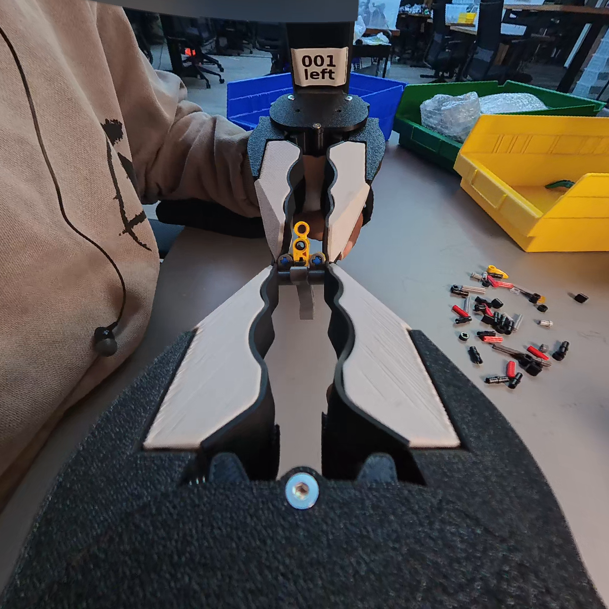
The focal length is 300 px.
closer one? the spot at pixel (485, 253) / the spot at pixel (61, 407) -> the spot at pixel (61, 407)
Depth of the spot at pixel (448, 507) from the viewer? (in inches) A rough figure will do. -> 2 inches
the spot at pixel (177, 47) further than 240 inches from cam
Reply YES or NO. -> NO
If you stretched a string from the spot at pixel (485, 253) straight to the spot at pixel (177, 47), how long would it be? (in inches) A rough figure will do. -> 205 inches
